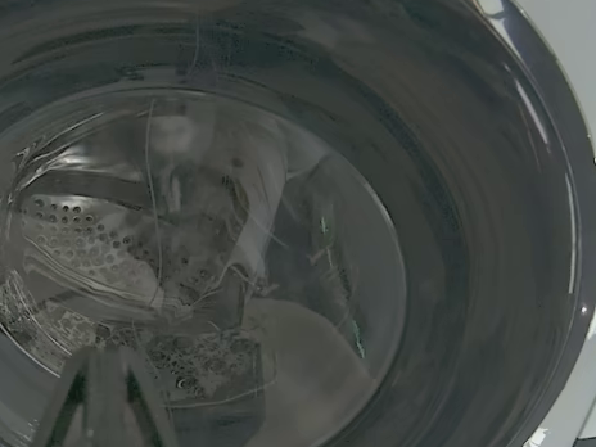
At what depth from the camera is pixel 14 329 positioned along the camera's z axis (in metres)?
0.399

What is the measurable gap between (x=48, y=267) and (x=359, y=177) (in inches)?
7.78

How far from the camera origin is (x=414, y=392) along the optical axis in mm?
412

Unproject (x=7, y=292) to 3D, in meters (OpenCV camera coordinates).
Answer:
(-0.188, 0.041, 0.385)

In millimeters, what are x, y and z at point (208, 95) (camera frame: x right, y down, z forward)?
(-45, -65, 335)

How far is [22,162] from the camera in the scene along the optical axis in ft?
1.135

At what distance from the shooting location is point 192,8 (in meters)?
0.305

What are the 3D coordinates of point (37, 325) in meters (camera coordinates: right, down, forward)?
(-0.175, 0.067, 0.406)

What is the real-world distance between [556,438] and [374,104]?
0.306m

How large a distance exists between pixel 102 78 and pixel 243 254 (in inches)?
5.67

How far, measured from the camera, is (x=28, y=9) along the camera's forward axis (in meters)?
0.290

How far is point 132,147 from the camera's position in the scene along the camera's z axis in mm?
363

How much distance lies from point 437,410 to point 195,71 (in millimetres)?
249

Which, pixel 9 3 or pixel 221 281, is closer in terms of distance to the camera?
pixel 9 3

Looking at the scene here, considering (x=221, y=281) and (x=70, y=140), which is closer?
(x=70, y=140)

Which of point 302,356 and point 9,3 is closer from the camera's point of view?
point 9,3

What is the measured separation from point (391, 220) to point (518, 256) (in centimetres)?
6.5

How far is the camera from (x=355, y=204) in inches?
14.71

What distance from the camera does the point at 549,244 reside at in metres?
0.369

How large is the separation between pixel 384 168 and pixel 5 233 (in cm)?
22.1

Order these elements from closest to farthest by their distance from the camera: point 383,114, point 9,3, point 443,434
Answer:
point 9,3, point 383,114, point 443,434

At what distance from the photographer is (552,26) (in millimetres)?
355

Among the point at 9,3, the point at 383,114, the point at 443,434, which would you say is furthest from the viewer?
the point at 443,434
